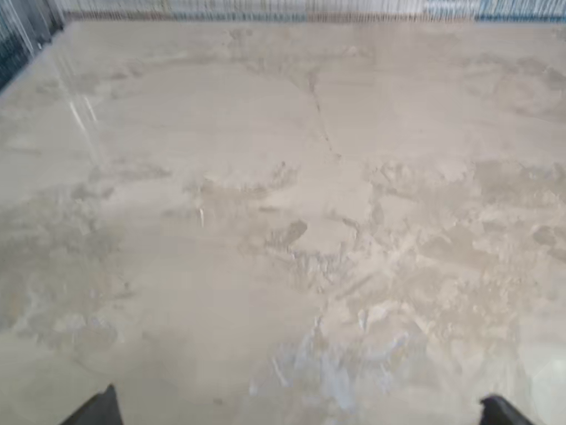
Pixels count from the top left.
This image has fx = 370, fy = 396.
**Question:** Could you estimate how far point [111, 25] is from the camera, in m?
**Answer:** 0.399 m.

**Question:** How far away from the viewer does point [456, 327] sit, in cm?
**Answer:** 17.3 cm.

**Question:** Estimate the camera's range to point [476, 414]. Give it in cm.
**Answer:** 15.0 cm.

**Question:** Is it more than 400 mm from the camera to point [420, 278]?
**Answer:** No.

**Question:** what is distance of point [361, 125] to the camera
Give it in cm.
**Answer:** 27.6 cm.

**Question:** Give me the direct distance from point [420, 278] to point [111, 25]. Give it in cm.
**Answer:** 39.2 cm.

